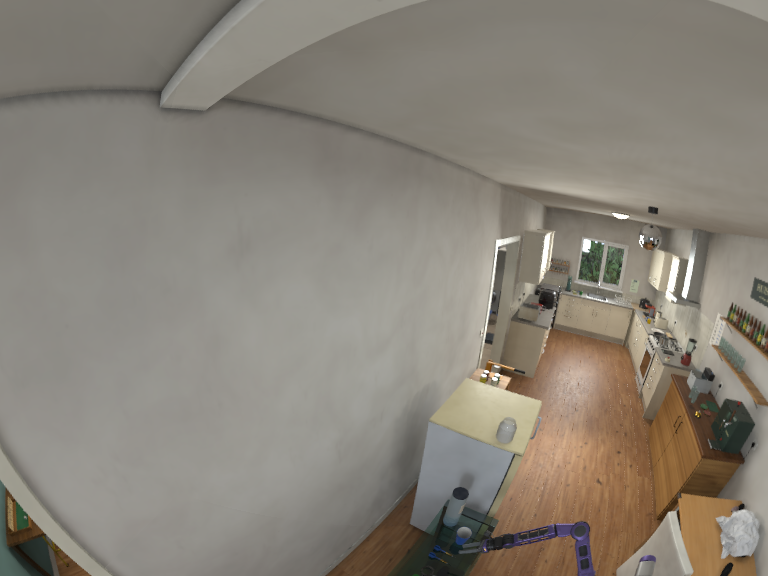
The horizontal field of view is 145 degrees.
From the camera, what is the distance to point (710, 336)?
2273 millimetres

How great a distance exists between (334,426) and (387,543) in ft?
5.020

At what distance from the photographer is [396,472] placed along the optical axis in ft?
6.706

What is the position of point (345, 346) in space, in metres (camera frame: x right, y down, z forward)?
(-0.164, 0.249, 1.267)

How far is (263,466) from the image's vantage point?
3.211 feet

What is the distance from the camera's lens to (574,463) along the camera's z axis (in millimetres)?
2519

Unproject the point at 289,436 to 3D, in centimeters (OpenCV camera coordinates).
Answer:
(-37.8, 59.5, 107.6)

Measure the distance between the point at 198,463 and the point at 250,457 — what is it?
0.218 meters

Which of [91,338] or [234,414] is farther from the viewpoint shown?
[234,414]

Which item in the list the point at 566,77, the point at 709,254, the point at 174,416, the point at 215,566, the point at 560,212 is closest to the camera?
the point at 566,77

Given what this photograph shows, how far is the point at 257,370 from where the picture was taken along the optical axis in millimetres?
912

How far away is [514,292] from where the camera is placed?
4251 mm

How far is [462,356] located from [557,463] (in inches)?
69.70

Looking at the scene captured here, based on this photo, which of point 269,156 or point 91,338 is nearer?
point 91,338

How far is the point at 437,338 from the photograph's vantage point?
2.077 m

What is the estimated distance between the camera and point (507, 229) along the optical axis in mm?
3214

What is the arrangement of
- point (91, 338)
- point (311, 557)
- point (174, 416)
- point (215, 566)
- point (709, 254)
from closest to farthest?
point (91, 338), point (174, 416), point (215, 566), point (311, 557), point (709, 254)

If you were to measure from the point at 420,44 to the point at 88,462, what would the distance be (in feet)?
4.077

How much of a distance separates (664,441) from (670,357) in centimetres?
141.0

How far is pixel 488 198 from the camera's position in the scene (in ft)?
8.088

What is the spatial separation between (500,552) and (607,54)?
293.5 cm

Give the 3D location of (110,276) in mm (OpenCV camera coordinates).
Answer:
(-631, -27, 499)
